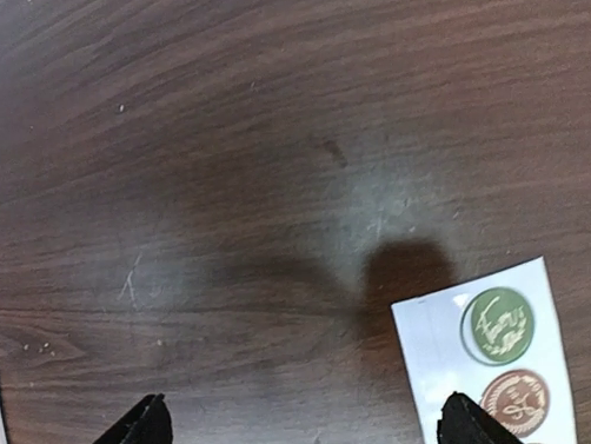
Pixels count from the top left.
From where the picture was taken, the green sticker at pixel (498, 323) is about 0.146m away.
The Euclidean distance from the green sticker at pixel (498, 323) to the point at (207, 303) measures 0.128m.
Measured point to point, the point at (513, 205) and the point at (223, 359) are 0.145m apart.
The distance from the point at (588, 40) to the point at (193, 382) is 0.257m.
